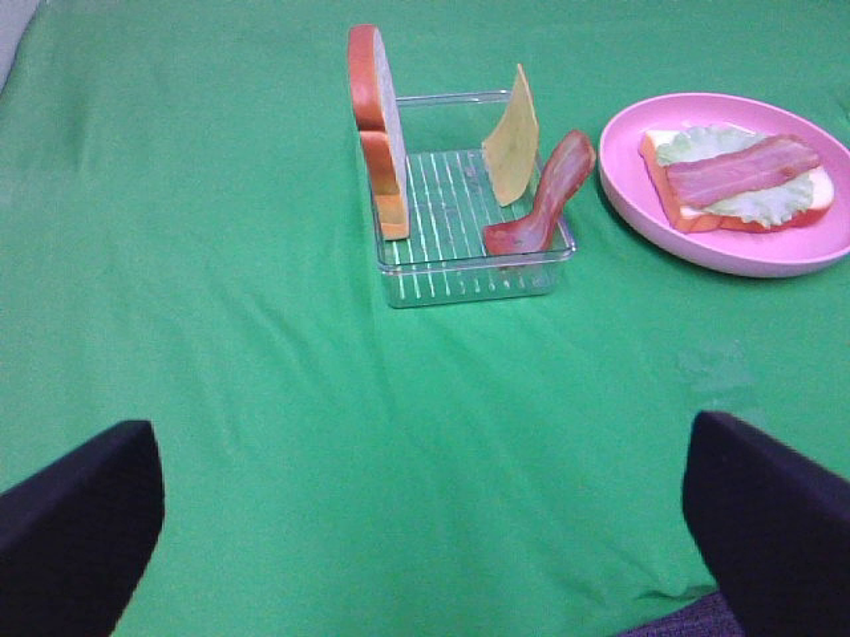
Query: Could you estimate how far the tray at pixel (441, 264) is from the fingertips of the gripper?
(a) 17.8 cm
(b) 101.3 cm
(c) 31.8 cm
(d) 56.8 cm
Result: (c) 31.8 cm
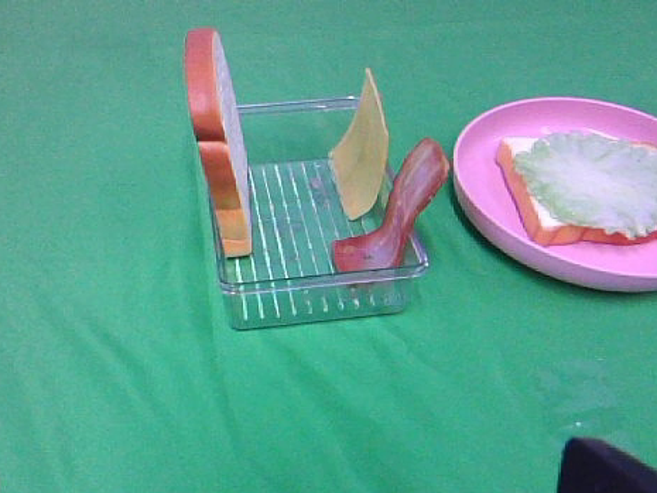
Query: Could you estimate how far the tray at pixel (288, 283) is from the fingertips of the gripper?
(a) 16.2 cm
(b) 32.1 cm
Result: (b) 32.1 cm
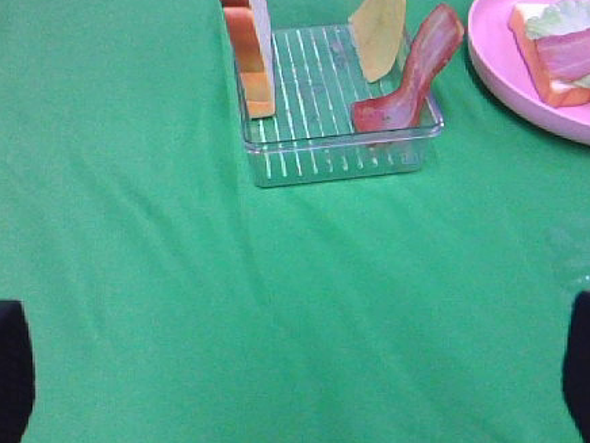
Query: Could you estimate how far the bread slice at pixel (558, 94) is from the fingertips of the gripper?
(a) 18.8 cm
(b) 28.6 cm
(c) 12.4 cm
(d) 43.3 cm
Result: (d) 43.3 cm
